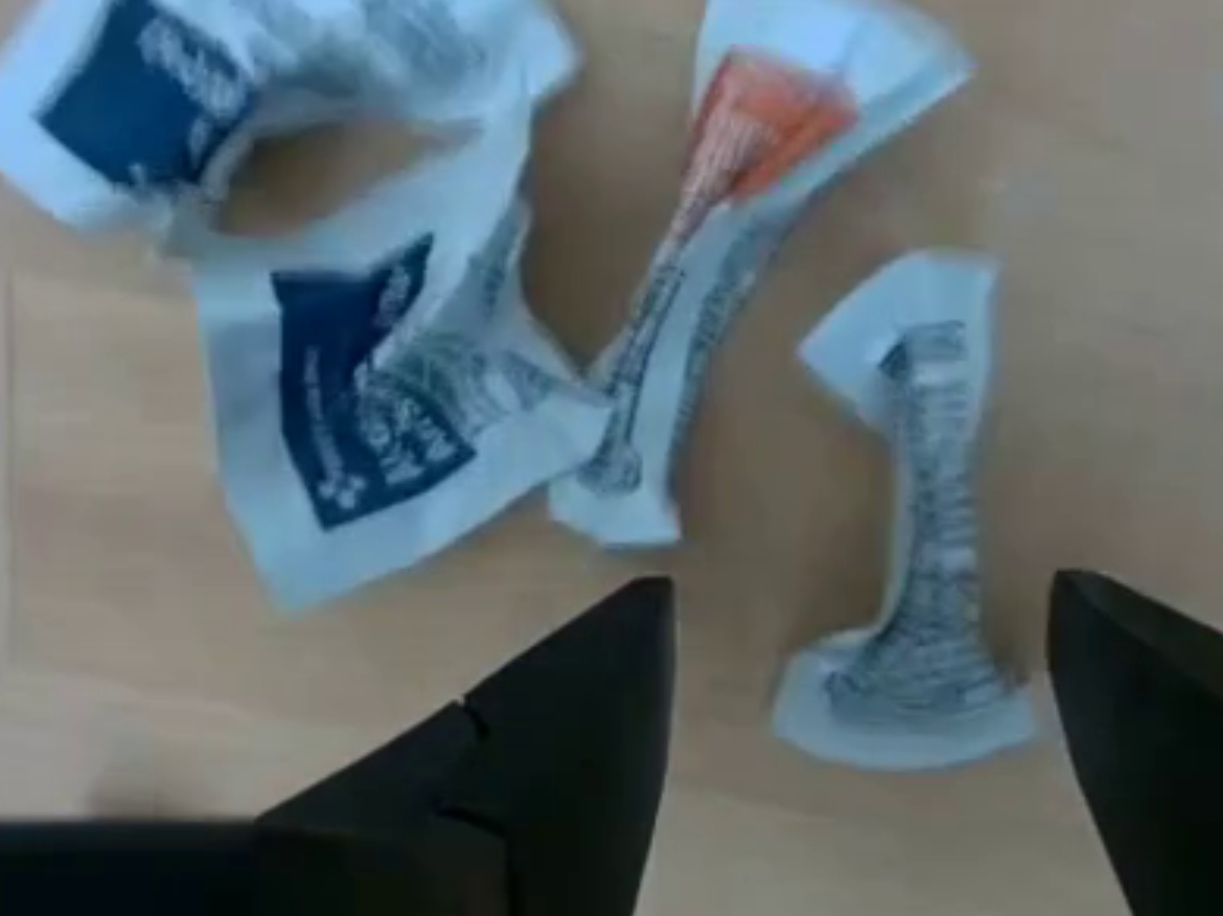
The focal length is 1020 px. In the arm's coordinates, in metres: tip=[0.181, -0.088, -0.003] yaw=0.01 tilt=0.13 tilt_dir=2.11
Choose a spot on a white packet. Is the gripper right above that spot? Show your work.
White packet: pixel (402, 406)
Where the gripper would land: (857, 584)
Error right in the image ≈ -0.048 m
Error up in the image ≈ 0.022 m
Image right, in the arm's axes = (cos(yaw), sin(yaw)) = (cos(0.01), sin(0.01)) = (1.000, 0.010)
Image up, in the arm's axes = (-sin(yaw), cos(yaw)) = (-0.010, 1.000)
Move = error right × image right + error up × image up = -0.048 × (1.000, 0.010) + 0.022 × (-0.010, 1.000) = (-0.048, 0.022) m
New position = tip + move = (0.181, -0.088) + (-0.048, 0.022) = (0.133, -0.066) m
Length of the move = √((-0.048)² + 0.022²) = 0.053 m
Lined up (within 0.02 m)? 0.053 ≥ 0.02, so no
